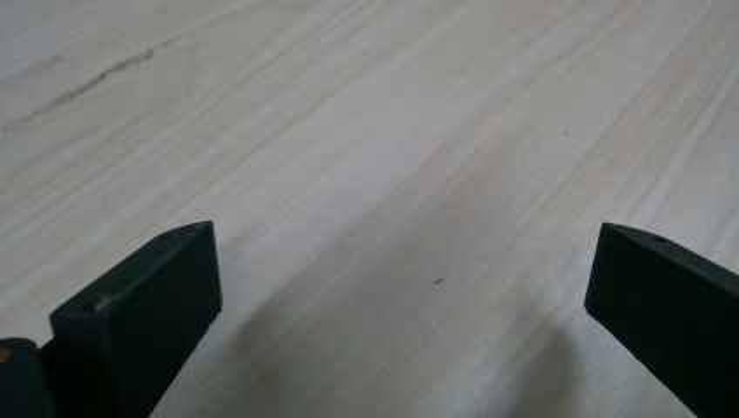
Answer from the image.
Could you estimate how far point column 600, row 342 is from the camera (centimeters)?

roughly 10.4 centimetres

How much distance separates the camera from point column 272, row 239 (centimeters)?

roughly 12.0 centimetres

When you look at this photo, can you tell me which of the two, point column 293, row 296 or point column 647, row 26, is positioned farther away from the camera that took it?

point column 647, row 26

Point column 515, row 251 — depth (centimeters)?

roughly 11.7 centimetres

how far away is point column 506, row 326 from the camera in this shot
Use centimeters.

roughly 10.6 centimetres

